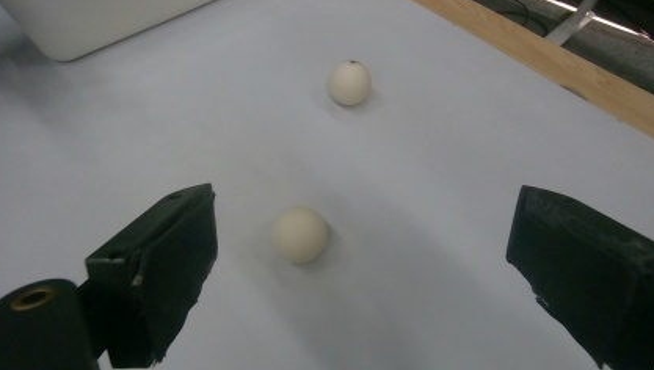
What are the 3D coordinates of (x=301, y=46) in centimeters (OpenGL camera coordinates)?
(-2.7, 15.2, -37.1)

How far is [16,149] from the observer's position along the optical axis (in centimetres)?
28.5

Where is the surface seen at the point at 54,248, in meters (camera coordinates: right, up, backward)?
(-0.197, -0.046, -0.245)

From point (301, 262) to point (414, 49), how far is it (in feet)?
0.913

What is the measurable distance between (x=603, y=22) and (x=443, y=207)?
1813 millimetres

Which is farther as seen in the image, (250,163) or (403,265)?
(250,163)

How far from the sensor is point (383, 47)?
0.377m

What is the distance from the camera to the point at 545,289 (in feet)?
0.253

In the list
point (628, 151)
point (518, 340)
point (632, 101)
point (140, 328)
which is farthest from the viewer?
point (632, 101)

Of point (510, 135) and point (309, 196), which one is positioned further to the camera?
point (510, 135)

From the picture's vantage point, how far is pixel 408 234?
0.266m

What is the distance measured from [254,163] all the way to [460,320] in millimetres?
198

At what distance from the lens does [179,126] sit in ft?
1.008

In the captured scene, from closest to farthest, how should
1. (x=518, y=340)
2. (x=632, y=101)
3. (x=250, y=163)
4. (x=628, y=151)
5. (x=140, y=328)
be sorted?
(x=140, y=328) → (x=518, y=340) → (x=250, y=163) → (x=628, y=151) → (x=632, y=101)

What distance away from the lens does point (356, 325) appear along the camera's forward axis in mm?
231

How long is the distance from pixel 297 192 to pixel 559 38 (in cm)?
155.2

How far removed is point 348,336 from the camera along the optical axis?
22.7 centimetres

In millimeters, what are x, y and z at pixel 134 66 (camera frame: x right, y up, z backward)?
(-195, 120, -343)

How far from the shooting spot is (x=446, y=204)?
11.05 inches

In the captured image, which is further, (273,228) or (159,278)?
(273,228)

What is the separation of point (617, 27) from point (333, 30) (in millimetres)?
1754

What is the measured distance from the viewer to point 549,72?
0.388m
